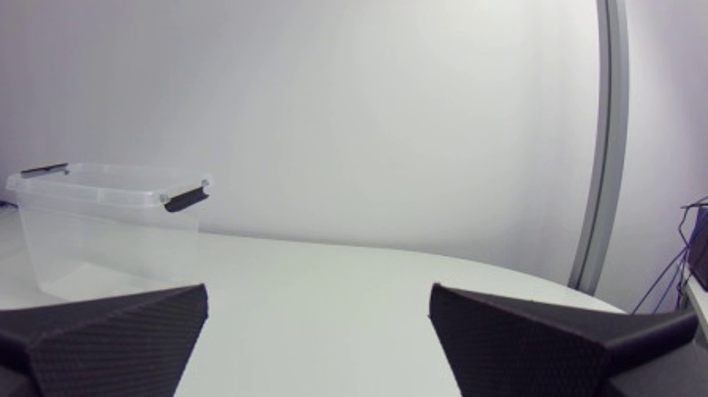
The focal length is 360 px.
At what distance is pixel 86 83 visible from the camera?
691mm

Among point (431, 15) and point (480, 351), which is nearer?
point (480, 351)

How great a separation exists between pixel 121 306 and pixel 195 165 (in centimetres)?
77.1

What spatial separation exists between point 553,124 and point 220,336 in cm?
86.8

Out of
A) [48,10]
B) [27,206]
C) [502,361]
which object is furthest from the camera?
[48,10]

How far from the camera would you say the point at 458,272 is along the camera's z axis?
0.696m

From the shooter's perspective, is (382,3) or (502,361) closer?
(502,361)

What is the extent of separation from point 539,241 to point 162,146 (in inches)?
38.57

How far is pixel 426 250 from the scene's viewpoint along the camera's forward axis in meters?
0.853

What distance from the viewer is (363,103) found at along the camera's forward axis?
767mm

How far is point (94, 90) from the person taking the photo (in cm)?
69.9

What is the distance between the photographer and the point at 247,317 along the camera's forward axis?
0.450m

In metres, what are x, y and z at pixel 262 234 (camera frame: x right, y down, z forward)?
(-0.212, 0.084, 0.812)

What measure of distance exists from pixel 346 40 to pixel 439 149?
0.321 metres

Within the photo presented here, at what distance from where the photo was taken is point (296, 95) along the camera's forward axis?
0.752 meters

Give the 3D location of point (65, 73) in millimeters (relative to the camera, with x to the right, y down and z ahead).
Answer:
(-745, -335, 677)

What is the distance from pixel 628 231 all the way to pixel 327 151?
940 millimetres

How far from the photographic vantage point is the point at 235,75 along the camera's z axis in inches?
28.73

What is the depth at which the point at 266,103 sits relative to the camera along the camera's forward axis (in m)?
0.750

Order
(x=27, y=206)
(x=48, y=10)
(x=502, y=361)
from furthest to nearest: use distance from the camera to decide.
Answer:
(x=48, y=10), (x=27, y=206), (x=502, y=361)

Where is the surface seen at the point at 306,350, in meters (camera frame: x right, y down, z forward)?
(-0.053, 0.179, 0.394)

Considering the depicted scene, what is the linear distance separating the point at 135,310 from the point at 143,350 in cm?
1.1

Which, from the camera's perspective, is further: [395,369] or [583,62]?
[583,62]
